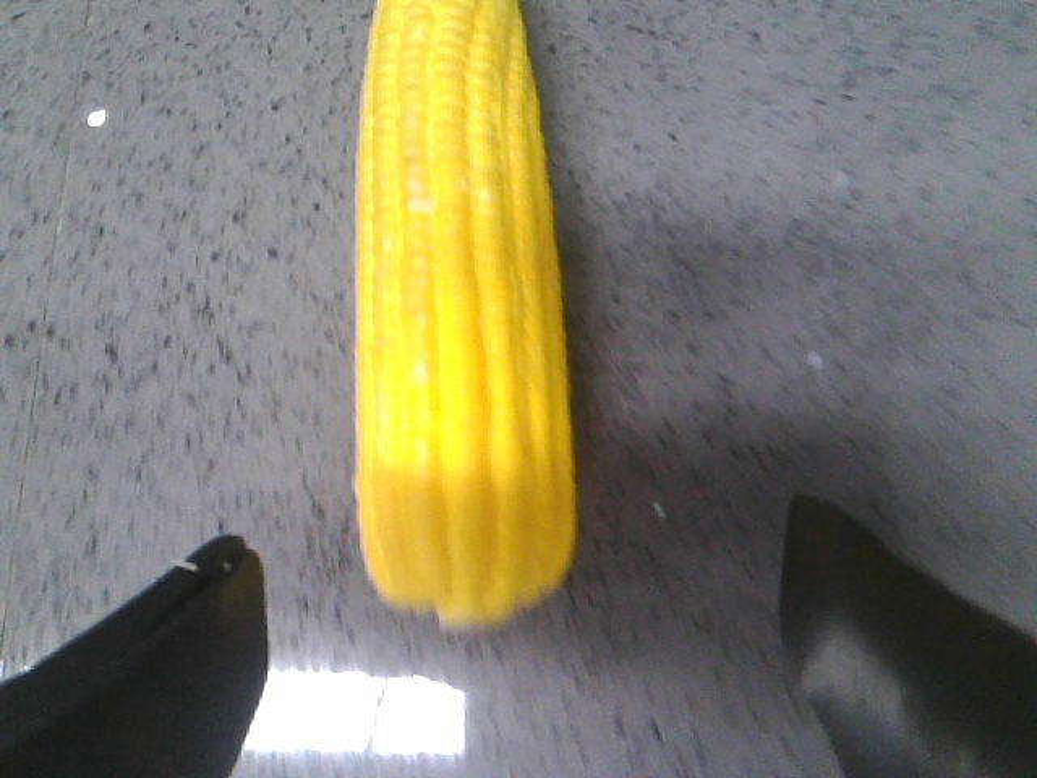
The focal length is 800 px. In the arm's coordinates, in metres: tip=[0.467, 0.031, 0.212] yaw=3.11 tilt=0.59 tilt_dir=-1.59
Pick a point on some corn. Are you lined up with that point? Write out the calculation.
Corn: pixel (465, 493)
Going straight down, the gripper lands at: (535, 579)
Gap right in the picture ≈ -0.014 m
Gap up in the picture ≈ 0.018 m
Picture right, in the arm's axes = (cos(yaw), sin(yaw)) = (cos(3.11), sin(3.11)) = (-1.000, 0.032)
Picture up, in the arm's axes = (-sin(yaw), cos(yaw)) = (-0.032, -1.000)
Move = gap right * picture right + gap up * picture up = -0.014 * (-1.000, 0.032) + 0.018 * (-0.032, -1.000) = (0.013, -0.018) m
New position = tip + move = (0.467, 0.031) + (0.013, -0.018) = (0.480, 0.013) m
Length of the move = sqrt(0.013^2 + (-0.018)^2) = 0.022 m
Lined up (within 0.02 m)? 0.022 >= 0.02, so no
